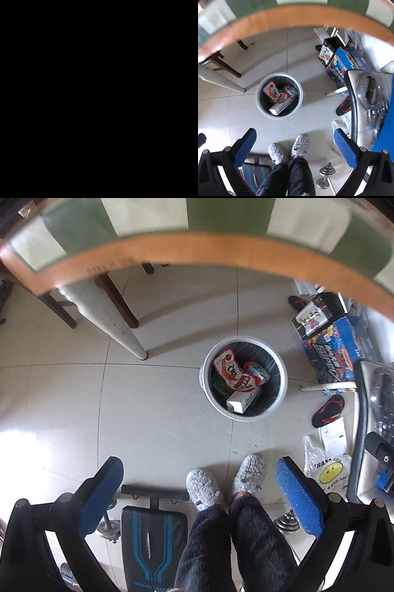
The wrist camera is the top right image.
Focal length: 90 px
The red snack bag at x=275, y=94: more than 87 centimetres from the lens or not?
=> No.
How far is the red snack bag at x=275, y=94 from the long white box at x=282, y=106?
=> 8 centimetres.
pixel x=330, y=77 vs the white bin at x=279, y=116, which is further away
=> Pixel x=330, y=77.
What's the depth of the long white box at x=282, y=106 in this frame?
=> 48 centimetres.
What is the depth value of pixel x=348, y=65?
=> 47 centimetres.
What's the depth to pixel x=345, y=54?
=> 44 centimetres.
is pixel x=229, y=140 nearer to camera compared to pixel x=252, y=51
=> Yes.
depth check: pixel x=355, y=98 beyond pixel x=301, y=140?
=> No.
